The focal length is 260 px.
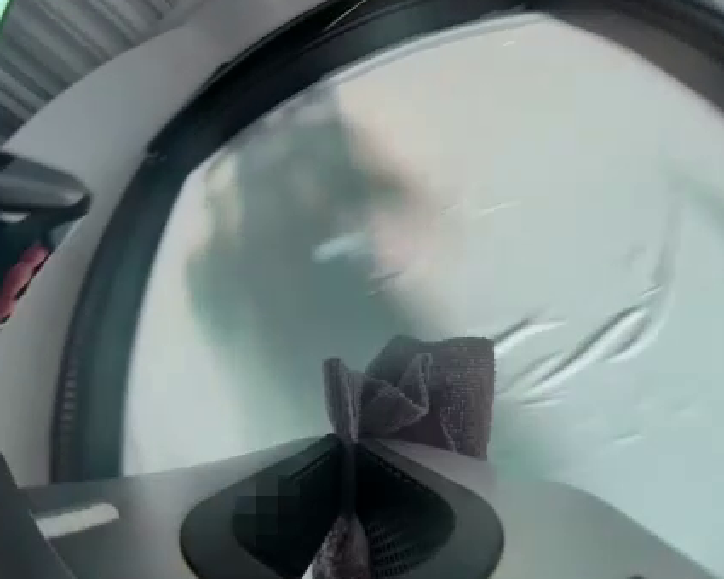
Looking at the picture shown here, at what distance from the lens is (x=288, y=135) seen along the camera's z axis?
0.347m

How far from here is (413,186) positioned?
20.0 cm

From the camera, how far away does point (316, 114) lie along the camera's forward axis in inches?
13.47

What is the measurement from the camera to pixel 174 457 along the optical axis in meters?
0.193

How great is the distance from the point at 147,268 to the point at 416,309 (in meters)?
0.483

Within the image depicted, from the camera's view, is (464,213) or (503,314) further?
(464,213)

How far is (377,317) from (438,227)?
0.249 feet

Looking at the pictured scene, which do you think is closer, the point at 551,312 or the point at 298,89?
the point at 551,312

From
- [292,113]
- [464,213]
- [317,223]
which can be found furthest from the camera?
[292,113]

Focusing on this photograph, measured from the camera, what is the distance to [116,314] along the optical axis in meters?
0.307

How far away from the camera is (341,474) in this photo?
0.094 metres

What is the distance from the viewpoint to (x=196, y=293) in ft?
0.900

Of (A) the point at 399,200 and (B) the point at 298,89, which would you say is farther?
(B) the point at 298,89

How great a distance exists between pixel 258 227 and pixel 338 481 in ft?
0.837

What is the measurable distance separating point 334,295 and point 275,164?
0.784ft

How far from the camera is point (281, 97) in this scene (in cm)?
43.8

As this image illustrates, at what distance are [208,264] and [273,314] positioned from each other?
148mm

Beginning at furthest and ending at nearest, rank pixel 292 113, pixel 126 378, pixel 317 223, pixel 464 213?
pixel 292 113
pixel 126 378
pixel 317 223
pixel 464 213

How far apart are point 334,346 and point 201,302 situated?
0.188 m

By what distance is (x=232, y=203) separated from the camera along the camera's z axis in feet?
1.070

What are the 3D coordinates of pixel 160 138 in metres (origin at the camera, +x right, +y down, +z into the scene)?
(-0.437, -0.344, 0.442)

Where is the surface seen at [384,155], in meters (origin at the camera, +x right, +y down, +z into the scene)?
(0.021, -0.127, 0.231)

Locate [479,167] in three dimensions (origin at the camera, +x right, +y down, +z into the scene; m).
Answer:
(0.090, -0.095, 0.182)
